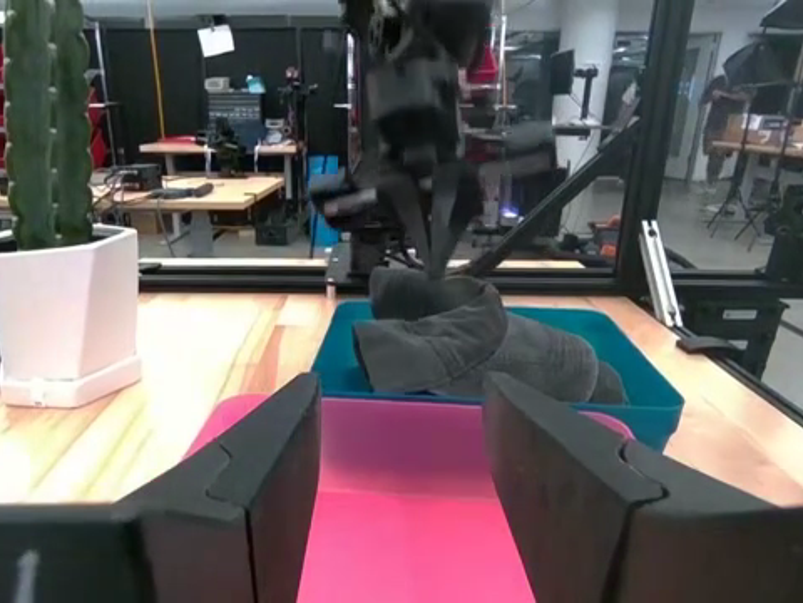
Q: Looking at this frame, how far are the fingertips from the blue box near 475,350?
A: 27.9 centimeters
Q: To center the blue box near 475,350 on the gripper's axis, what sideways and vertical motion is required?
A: right: 7.3 centimeters, down: 10.2 centimeters
